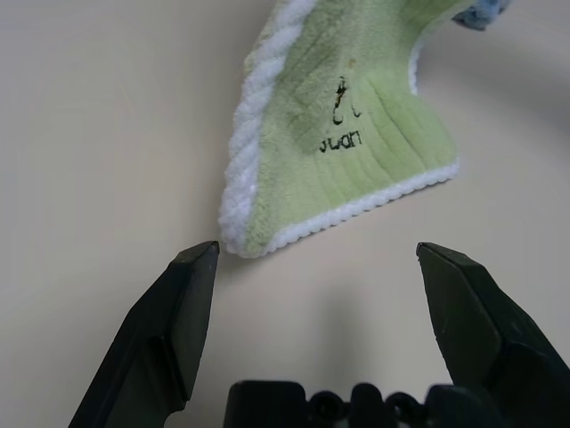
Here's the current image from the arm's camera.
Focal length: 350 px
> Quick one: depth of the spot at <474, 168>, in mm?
265 millimetres
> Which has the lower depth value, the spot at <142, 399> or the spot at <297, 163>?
The spot at <142, 399>
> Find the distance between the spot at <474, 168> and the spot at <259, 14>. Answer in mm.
253 millimetres
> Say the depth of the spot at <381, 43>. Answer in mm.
257 millimetres
